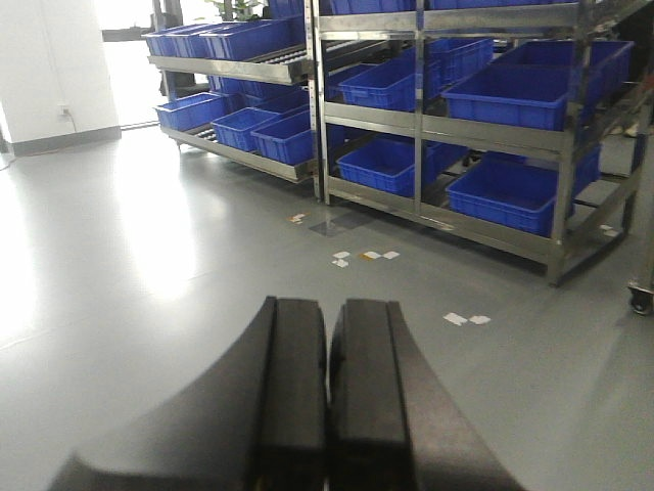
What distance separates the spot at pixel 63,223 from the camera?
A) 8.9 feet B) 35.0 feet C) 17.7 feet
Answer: A) 8.9 feet
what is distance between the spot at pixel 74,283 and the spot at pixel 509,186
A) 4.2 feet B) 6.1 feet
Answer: B) 6.1 feet
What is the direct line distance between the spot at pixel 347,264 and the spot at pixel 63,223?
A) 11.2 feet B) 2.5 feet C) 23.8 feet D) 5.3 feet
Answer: D) 5.3 feet
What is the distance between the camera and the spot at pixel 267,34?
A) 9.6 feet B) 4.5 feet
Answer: A) 9.6 feet
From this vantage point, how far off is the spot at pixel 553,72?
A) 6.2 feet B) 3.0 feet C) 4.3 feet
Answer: A) 6.2 feet
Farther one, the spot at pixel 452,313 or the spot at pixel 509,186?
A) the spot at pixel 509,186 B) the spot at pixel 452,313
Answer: A) the spot at pixel 509,186
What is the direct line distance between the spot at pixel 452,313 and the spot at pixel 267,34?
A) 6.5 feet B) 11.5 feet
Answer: A) 6.5 feet
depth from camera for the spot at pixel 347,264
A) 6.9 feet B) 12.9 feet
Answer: A) 6.9 feet
